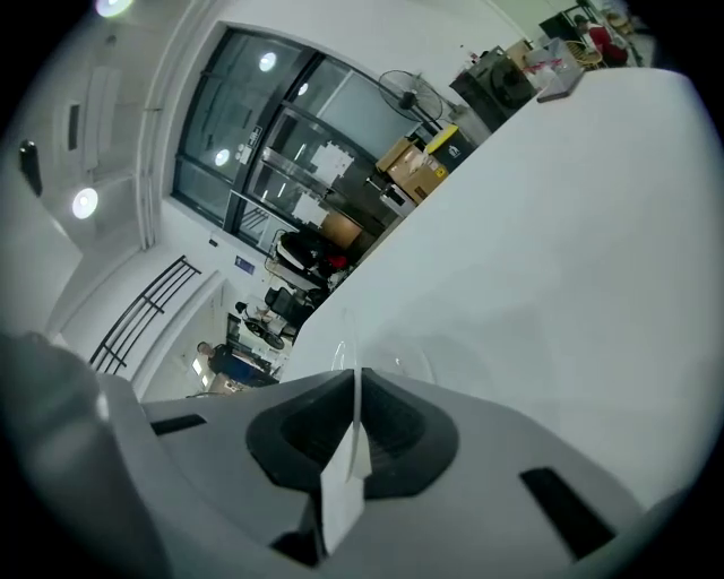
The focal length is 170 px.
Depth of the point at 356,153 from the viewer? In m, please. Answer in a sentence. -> The camera is separated from the point at 356,153 by 2.120 meters.
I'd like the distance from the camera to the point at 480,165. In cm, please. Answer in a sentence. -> Seen from the camera, the point at 480,165 lies at a depth of 21.9 centimeters.
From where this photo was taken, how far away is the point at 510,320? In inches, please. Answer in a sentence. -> The depth of the point at 510,320 is 4.1 inches.
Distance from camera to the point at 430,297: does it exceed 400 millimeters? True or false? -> false
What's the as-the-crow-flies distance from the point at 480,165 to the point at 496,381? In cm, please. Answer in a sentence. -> The segment joining the point at 480,165 and the point at 496,381 has a length of 31.8 centimeters.
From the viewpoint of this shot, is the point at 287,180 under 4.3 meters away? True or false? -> true
